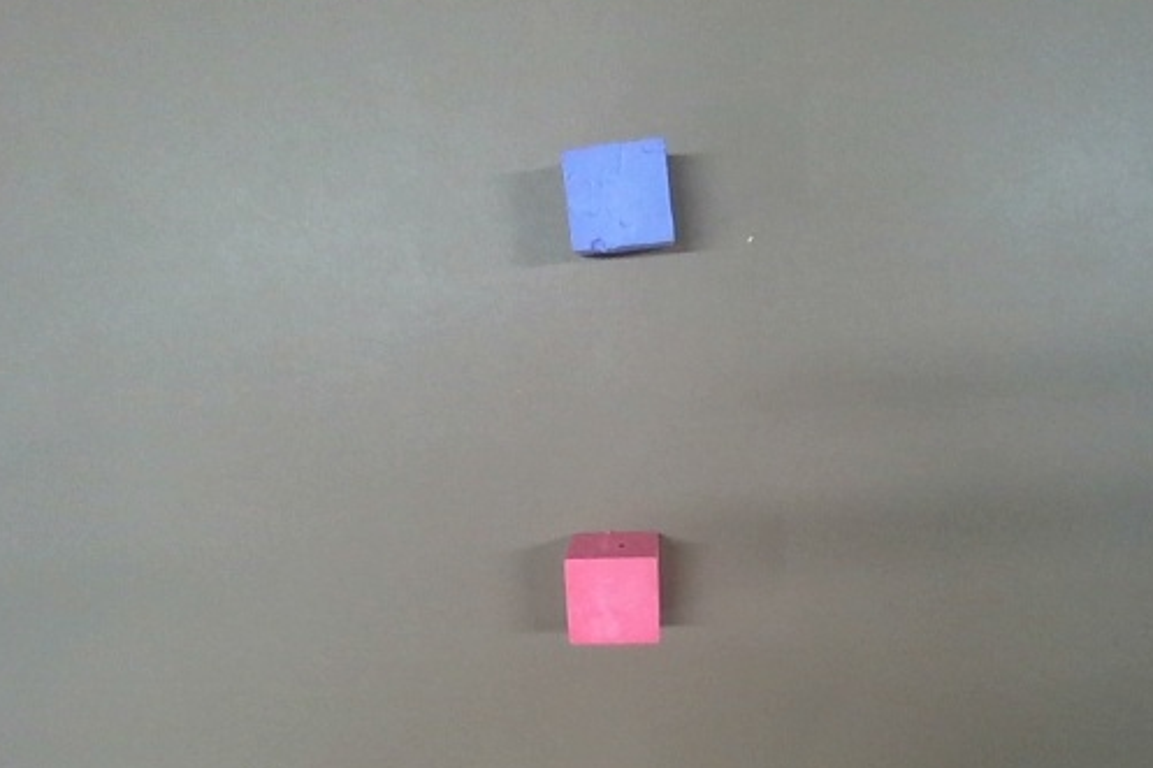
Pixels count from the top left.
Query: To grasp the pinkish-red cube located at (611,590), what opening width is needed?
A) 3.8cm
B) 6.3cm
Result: B)
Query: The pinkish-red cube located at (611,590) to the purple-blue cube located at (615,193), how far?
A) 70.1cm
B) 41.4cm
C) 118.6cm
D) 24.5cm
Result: D)
